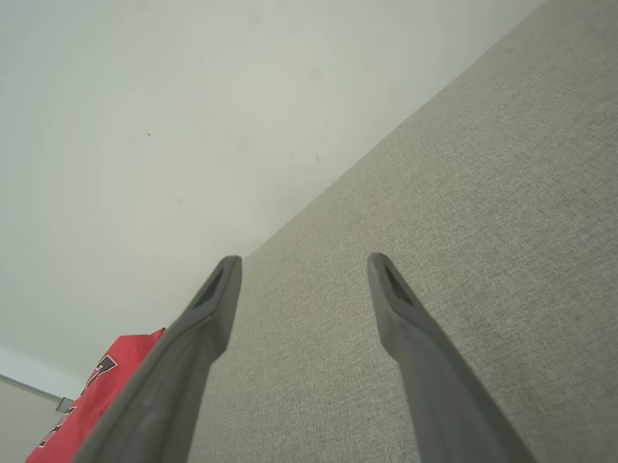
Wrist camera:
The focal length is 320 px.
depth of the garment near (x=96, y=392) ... 47.9 centimetres
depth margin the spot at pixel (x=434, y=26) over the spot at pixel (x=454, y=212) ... 25.9 centimetres
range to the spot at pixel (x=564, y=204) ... 16.6 centimetres
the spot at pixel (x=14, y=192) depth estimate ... 67.5 centimetres
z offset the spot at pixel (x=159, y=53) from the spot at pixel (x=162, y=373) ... 45.6 centimetres
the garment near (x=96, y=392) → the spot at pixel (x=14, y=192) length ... 49.2 centimetres
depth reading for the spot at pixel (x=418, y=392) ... 6.5 centimetres
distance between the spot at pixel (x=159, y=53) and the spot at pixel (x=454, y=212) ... 53.2 centimetres
